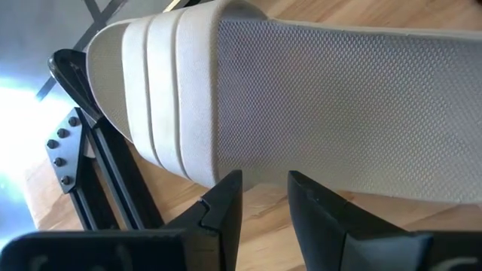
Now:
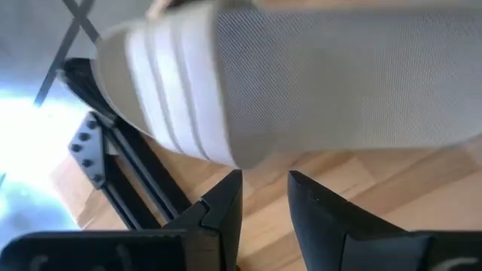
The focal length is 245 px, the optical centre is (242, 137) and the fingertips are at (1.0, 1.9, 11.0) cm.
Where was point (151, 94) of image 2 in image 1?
[139, 93]
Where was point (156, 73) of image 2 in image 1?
[146, 70]
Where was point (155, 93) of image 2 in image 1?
[143, 92]
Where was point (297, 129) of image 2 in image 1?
[294, 158]
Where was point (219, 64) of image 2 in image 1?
[216, 68]
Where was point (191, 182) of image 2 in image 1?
[169, 201]
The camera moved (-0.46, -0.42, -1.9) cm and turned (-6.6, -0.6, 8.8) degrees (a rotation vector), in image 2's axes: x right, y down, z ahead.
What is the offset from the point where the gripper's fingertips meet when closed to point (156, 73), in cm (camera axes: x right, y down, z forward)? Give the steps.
Match in image 1: (146, 70)
Lens distortion: small
Without the rotation = (146, 70) rotated by (6.6, 0.6, -8.8) degrees = (134, 55)
Disparity in x = 134 - 156 = -22 px
Pixels from centre = 134 - 242 = -108 px
Depth = (focal length * move right - pixels from centre * move ahead) / disparity = (245 * (-0.46) - (-108) * (-1.9)) / (-22) = (-112.7 - 205.2) / (-22) = -317.9 / (-22) = 14.4 cm
Right of the camera = (x - centre x) * depth / focal length = (156 - 242) * 14.4 / 245 = -5.1 cm
Down from the camera = (y - centre y) * depth / focal length = (73 - 137) * 14.4 / 245 = -3.8 cm
Offset = (right, down, depth) - fingertips = (-5.1, -3.8, 14.4) - (1.0, 1.9, 11.0) = (-6.1, -5.7, 3.4) cm
Is that point where the fingertips would close? no
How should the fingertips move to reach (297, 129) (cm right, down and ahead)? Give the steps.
Match in image 1: (294, 158)
Lens distortion: small
Without the rotation = (294, 158) rotated by (6.6, 0.6, -8.8) degrees = (297, 121)
Disparity in y = 121 - 129 = -8 px, too small to triangulate
Depth by eye ≈ 14.7 cm
Right of the camera = (x - centre x) * depth / focal length = (297 - 242) * 14.7 / 245 = 3.3 cm
Down from the camera = (y - centre y) * depth / focal length = (129 - 137) * 14.7 / 245 = -0.5 cm
Offset = (right, down, depth) - fingertips = (3.3, -0.5, 14.7) - (1.0, 1.9, 11.0) = (2.3, -2.4, 3.7) cm
Is that point where the fingertips would close? no
